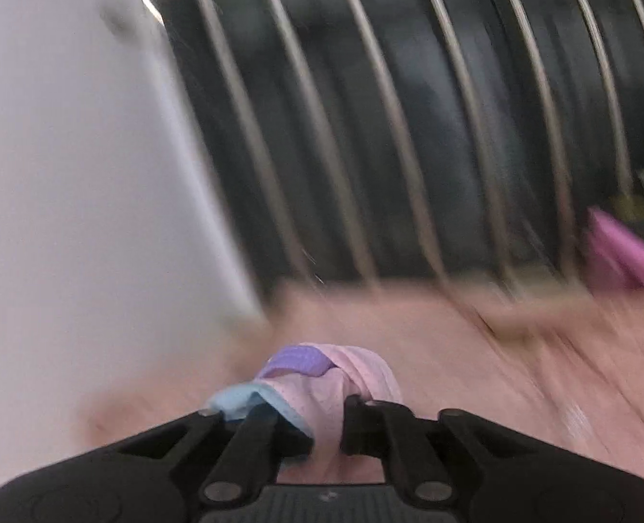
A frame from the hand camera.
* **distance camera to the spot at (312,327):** 67 centimetres
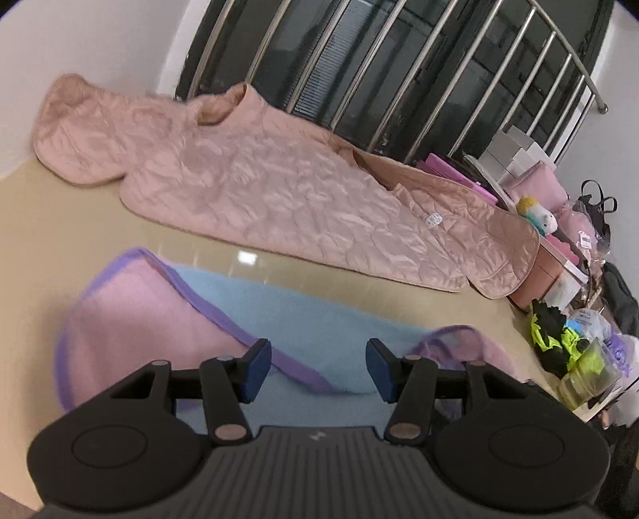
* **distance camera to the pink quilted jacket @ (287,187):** 44 centimetres
